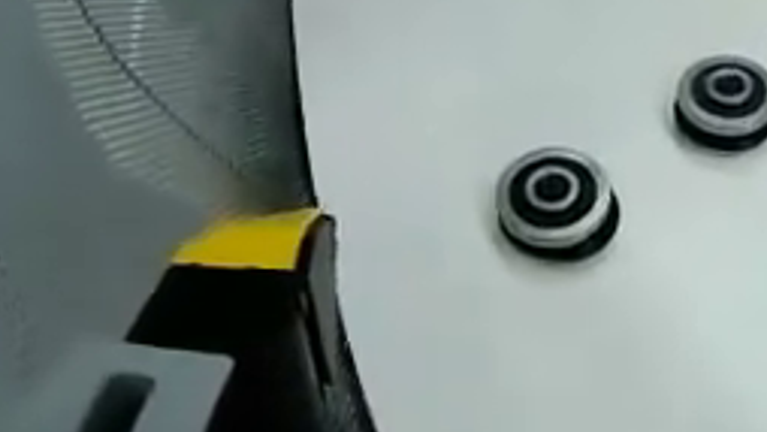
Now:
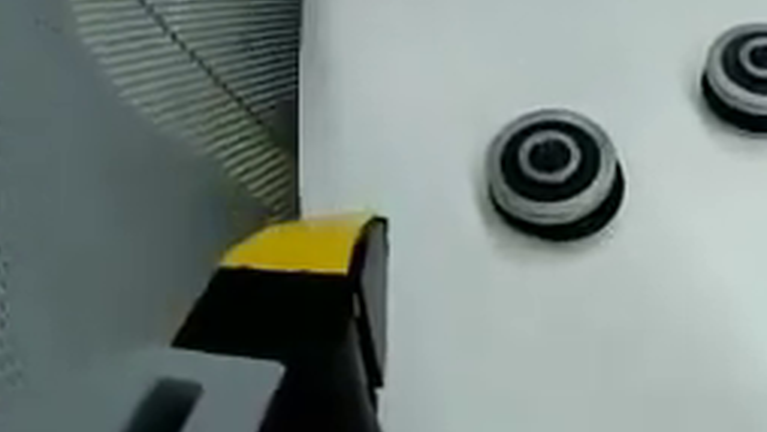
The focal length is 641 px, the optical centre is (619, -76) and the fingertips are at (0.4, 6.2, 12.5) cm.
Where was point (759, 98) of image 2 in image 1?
[726, 121]
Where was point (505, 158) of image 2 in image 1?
[513, 192]
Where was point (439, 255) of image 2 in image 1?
[454, 281]
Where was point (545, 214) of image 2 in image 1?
[552, 239]
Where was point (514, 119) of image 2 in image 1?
[517, 158]
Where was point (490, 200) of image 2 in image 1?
[501, 229]
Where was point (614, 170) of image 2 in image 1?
[609, 196]
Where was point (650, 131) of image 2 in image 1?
[631, 159]
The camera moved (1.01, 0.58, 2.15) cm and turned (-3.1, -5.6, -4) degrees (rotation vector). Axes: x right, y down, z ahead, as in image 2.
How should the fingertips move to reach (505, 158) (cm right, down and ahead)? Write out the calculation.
Same point in image 1: (513, 192)
Lens distortion: too large to triangulate
Depth by eye ≈ 19.0 cm
Right of the camera ≈ -3.6 cm
Down from the camera ≈ 7.4 cm
From the fingertips = (right, down, depth) − fingertips = (-3.6, 7.4, 19.0) − (0.4, 6.2, 12.5) = (-4.0, 1.2, 6.5) cm
Would the fingertips close on that exact spot? no
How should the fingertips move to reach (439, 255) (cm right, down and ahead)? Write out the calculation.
Same point in image 1: (454, 281)
Lens distortion: too large to triangulate
Depth by eye ≈ 17.7 cm
Right of the camera ≈ -5.7 cm
Down from the camera ≈ 10.4 cm
From the fingertips = (right, down, depth) − fingertips = (-5.7, 10.4, 17.7) − (0.4, 6.2, 12.5) = (-6.1, 4.2, 5.2) cm
Would the fingertips close on that exact spot? no
